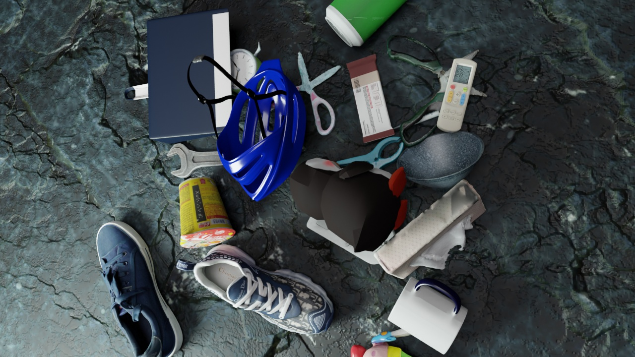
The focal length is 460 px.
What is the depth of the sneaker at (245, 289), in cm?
77.4
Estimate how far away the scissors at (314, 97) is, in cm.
84.7
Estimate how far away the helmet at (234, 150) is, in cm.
75.1
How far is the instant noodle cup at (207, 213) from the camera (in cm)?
84.8
